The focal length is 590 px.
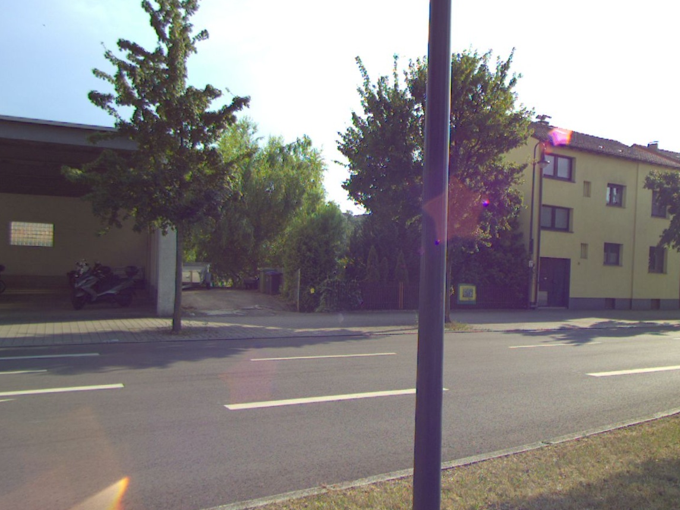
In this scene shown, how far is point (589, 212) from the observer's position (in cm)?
2665

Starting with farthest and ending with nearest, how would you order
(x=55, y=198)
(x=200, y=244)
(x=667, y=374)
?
(x=55, y=198) → (x=200, y=244) → (x=667, y=374)

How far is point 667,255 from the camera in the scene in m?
29.3

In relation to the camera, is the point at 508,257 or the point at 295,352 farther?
the point at 508,257

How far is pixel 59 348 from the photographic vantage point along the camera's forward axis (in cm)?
1118

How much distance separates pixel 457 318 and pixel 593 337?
4.70m

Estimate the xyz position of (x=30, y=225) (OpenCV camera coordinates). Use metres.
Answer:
(-16.99, -1.53, 33.76)

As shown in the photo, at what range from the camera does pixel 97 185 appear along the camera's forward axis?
572 inches

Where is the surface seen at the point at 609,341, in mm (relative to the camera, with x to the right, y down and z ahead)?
(6418, 1971, 13427)

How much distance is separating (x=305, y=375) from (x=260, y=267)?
17.6 meters

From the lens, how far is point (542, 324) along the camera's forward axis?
1817cm

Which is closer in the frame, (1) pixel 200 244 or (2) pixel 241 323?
(2) pixel 241 323

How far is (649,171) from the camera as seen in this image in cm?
2412

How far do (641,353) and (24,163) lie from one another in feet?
73.3

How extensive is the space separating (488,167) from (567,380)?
11.0 meters

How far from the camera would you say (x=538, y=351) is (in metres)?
11.3

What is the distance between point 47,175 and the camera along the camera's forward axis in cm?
2738

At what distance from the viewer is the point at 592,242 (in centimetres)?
2669

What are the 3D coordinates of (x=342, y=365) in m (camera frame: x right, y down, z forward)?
(0.04, 1.70, 9.36)

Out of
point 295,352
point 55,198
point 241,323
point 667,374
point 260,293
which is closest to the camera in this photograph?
point 667,374

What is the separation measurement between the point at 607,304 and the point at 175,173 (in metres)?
21.5

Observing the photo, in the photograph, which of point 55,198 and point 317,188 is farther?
point 55,198

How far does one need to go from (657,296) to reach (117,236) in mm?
29993
